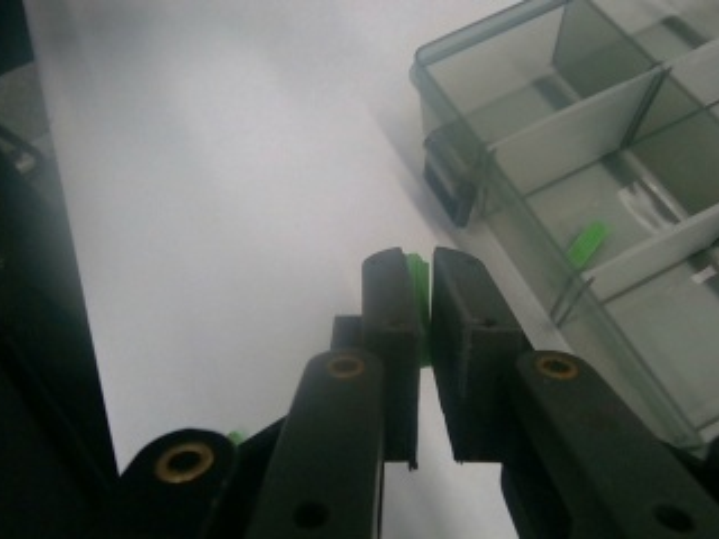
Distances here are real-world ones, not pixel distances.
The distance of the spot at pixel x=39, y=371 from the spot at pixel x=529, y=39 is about 0.26 m.
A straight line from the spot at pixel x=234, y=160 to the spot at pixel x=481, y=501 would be 0.17 m long.
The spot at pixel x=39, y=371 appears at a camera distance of 0.23 m.
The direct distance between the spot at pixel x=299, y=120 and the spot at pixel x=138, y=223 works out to 0.08 m.
